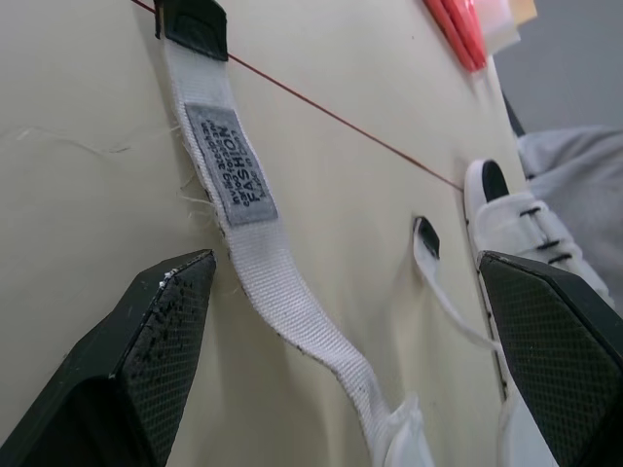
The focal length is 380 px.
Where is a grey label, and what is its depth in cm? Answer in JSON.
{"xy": [230, 160], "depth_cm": 11.3}
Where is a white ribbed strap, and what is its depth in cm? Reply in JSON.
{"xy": [274, 284], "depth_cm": 10.8}
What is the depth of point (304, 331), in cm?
10.2
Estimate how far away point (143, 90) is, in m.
0.105
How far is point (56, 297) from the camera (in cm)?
7.8
